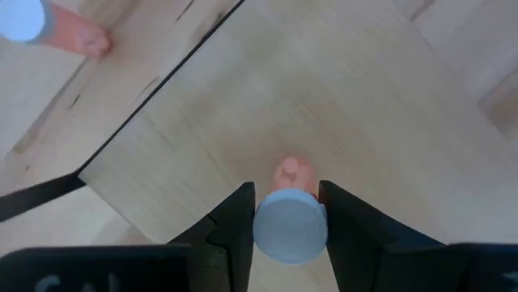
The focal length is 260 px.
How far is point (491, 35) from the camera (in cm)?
17.6
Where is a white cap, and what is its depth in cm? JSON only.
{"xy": [290, 220], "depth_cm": 8.4}
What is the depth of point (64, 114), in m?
0.19
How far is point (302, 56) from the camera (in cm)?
13.6
